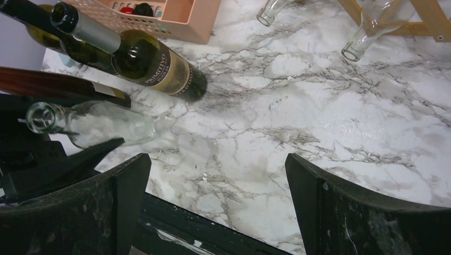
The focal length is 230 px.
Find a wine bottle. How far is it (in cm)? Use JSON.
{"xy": [148, 64], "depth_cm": 31.9}
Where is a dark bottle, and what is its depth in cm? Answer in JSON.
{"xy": [80, 52], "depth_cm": 35.3}
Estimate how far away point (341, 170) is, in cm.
39.2
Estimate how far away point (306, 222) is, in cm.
11.3
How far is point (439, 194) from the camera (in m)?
0.344
